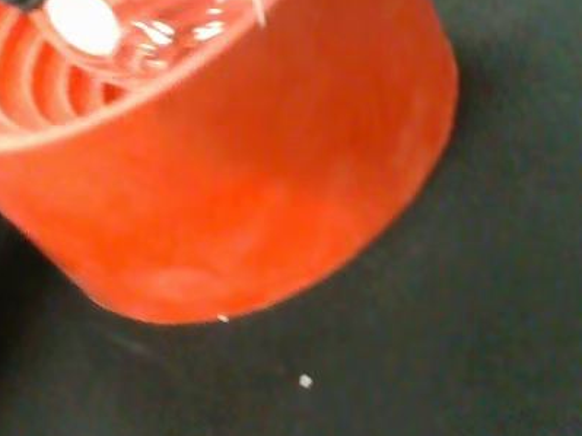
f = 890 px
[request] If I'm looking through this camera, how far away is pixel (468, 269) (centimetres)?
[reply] ~14.3 cm
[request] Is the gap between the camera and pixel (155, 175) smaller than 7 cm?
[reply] nope
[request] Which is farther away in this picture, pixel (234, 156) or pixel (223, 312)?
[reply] pixel (223, 312)
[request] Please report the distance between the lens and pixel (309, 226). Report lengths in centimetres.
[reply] ~14.7 cm
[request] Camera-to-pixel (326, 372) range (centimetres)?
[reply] ~14.2 cm
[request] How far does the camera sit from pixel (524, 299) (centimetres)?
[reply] ~13.6 cm
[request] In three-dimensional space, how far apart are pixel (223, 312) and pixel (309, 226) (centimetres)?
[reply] ~2.3 cm
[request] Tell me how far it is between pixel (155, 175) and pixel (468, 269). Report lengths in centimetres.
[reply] ~5.2 cm
